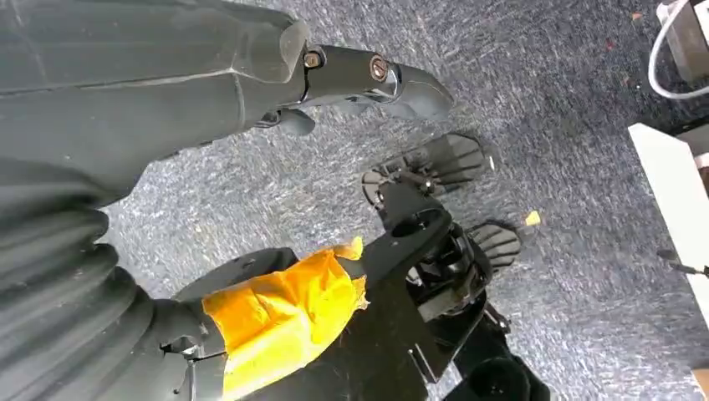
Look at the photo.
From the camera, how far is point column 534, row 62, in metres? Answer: About 0.702m.
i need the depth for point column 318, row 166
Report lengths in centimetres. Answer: About 95.5cm.
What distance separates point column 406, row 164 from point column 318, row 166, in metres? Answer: About 0.242m.
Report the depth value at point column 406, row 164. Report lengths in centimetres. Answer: About 85.5cm.
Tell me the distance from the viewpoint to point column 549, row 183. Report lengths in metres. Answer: About 0.768m.
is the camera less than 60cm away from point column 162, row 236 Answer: Nope.
